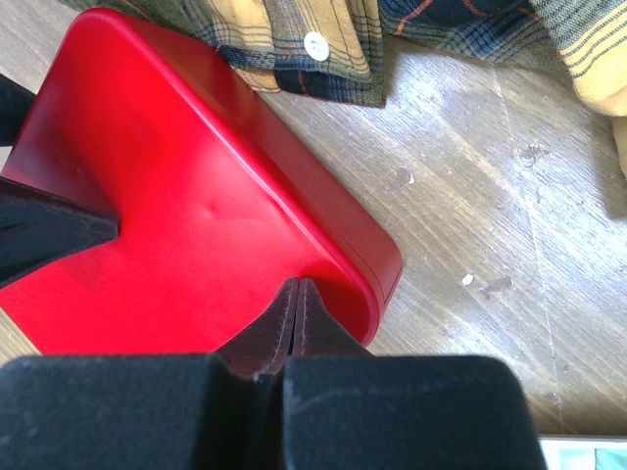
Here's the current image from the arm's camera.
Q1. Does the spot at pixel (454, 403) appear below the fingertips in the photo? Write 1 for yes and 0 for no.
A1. 1

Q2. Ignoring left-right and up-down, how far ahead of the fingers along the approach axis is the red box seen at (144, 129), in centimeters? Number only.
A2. 5.7

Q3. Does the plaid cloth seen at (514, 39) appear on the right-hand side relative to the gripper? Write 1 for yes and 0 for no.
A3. 1

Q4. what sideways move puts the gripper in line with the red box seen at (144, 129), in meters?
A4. 0.065 left

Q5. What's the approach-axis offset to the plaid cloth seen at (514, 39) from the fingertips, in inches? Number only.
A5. 2.5

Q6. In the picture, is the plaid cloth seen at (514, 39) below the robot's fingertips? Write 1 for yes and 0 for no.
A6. 0

